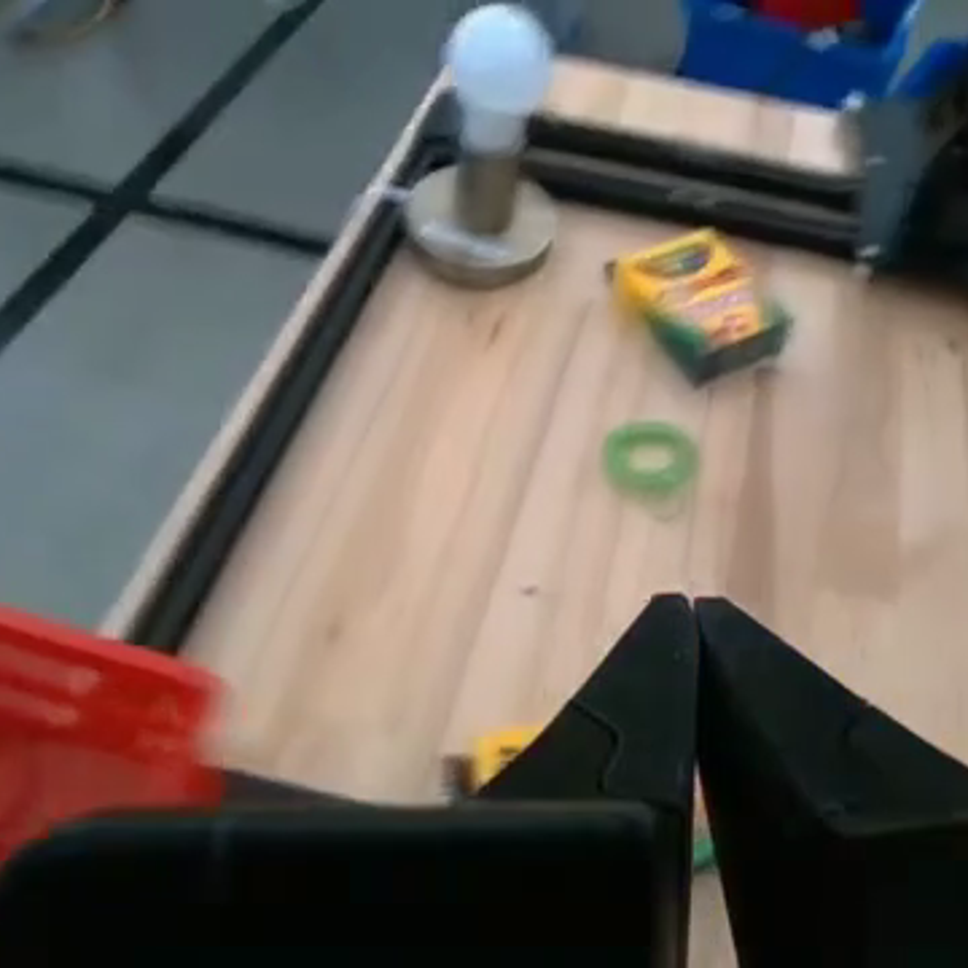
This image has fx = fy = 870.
(1) Set the gripper width for the yellow crayon box at <719, 324>: how wide is it, in centimeters?
Solution: 10.0 centimetres
(2) Tell me the distance between the camera and the yellow crayon box at <719, 324>. Report lengths in centimeters.
Solution: 52.7 centimetres
